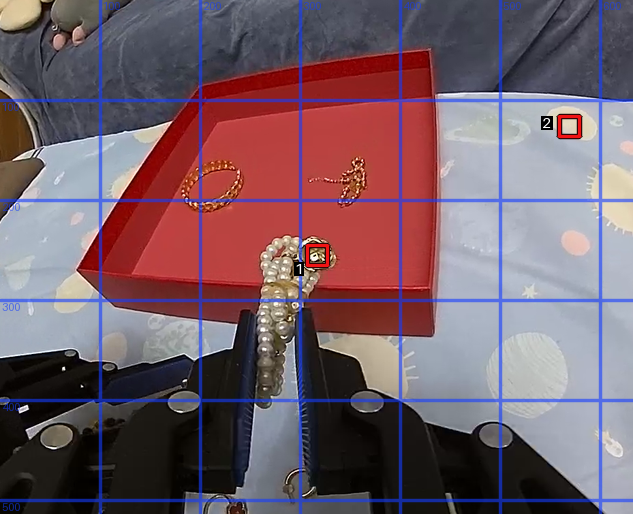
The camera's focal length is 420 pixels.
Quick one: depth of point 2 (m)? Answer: 0.293 metres.
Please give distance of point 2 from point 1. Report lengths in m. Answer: 0.279 metres.
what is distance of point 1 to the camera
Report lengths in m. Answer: 0.145 metres.
